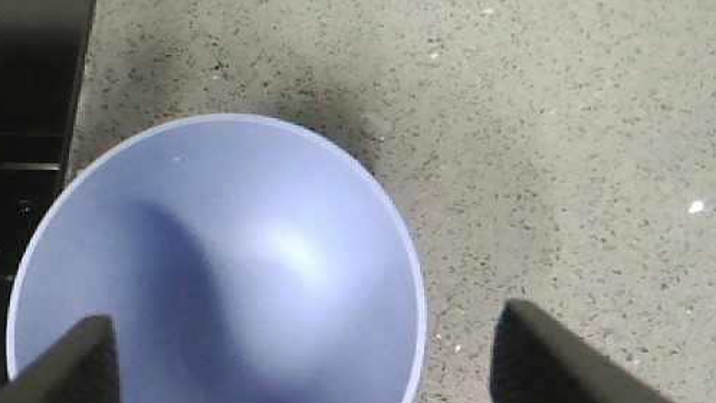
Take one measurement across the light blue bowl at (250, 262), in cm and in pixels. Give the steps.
Actual size ≈ 14.8 cm
Edges: (9, 321), (424, 321)
Apparent size = 424 - 9 = 415 px
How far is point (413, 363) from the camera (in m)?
0.23
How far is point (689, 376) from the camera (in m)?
0.29
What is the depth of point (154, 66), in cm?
36.6
